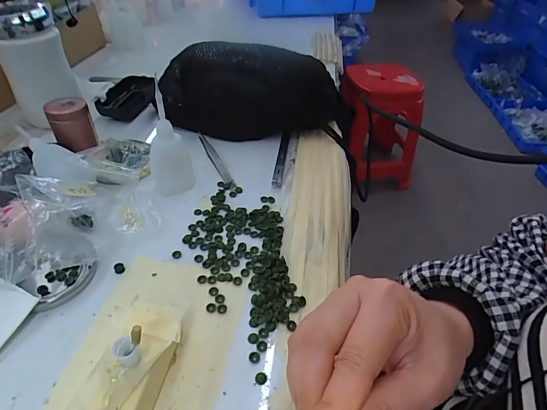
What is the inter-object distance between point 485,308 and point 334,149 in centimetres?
28.4

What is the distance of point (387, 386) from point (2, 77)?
54.2 cm

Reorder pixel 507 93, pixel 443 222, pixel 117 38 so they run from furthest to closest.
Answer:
pixel 507 93 → pixel 443 222 → pixel 117 38

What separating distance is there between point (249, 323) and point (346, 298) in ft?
0.374

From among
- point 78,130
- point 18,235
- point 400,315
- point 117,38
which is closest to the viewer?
point 400,315

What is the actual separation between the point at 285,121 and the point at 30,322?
14.47 inches

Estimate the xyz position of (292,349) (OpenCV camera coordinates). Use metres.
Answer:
(0.010, 0.077, 0.186)

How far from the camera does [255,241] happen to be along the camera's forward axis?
1.113ft

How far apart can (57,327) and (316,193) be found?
0.271 metres

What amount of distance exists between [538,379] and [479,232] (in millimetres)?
1603

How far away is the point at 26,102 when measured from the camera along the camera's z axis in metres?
0.456

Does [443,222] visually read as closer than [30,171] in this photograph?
No

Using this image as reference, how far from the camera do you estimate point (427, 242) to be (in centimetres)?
161.5

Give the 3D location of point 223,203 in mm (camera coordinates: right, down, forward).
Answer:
(-55, -1, 376)

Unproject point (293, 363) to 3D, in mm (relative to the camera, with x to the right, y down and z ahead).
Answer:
(10, 84, 183)

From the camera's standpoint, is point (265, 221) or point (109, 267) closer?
point (109, 267)

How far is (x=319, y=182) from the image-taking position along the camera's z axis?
0.412 m

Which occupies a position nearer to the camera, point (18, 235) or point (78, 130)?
point (18, 235)

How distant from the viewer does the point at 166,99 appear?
0.482 metres

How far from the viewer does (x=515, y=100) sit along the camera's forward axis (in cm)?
234.0

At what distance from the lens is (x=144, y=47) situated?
783mm

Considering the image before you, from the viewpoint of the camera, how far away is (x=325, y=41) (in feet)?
2.599

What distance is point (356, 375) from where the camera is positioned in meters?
0.157
